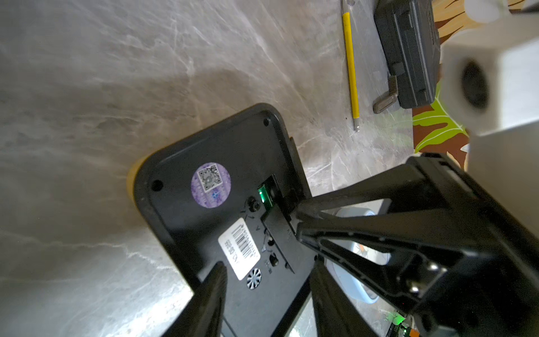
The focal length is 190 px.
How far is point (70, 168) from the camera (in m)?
0.093
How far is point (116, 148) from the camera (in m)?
0.105
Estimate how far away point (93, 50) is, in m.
0.099
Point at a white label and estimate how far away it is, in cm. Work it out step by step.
Position in the image: (236, 242)
Edges: (226, 256), (254, 241)
Size in the image = sqrt((254 - 226)**2 + (256 - 241)**2) = 32 px
True size ~ 1.9 cm
Depth = focal length * true size / size in the image = 190 * 1.9 / 32 = 11.3 cm
